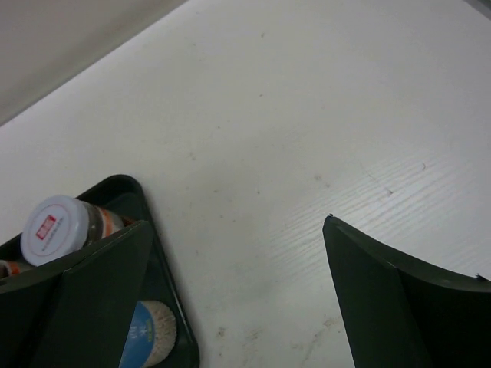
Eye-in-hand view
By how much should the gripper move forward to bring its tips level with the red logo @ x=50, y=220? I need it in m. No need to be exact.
0.06 meters from the fingertips.
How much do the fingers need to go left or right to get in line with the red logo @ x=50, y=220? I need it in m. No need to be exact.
Should be 0.16 meters to the left.
